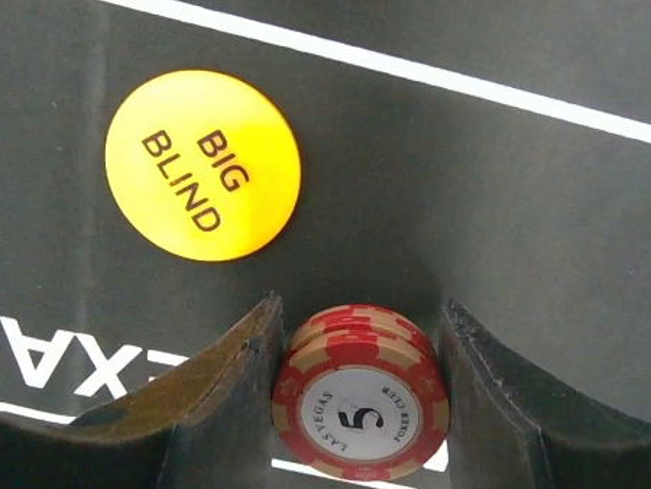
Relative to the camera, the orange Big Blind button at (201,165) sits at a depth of 0.144 m.
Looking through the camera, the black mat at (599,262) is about 0.149 m away.
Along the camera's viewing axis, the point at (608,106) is 0.133 m out.
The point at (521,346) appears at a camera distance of 0.160 m.
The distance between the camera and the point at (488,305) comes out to 0.156 m.
